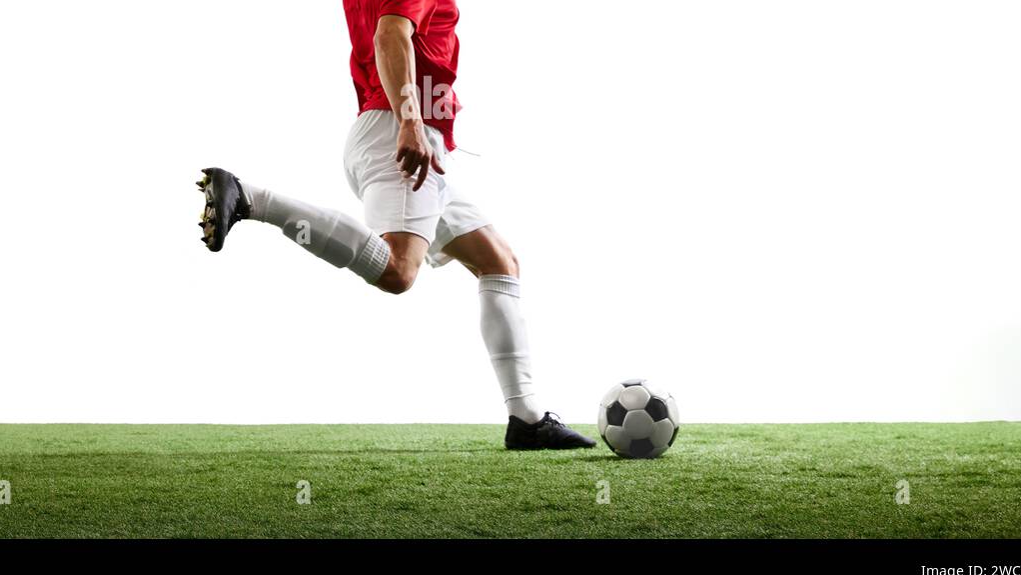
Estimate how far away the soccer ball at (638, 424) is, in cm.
386.9
